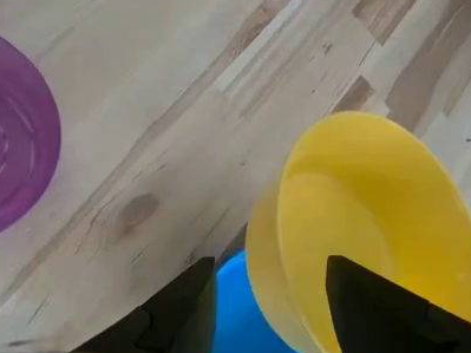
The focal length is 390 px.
### Keeping the gripper still, would the yellow bowl seen at (364, 203) need to go left to be in line with it?
yes

### Advancing 2 inches: do the gripper fingertips pass the yellow bowl seen at (364, 203)?
no

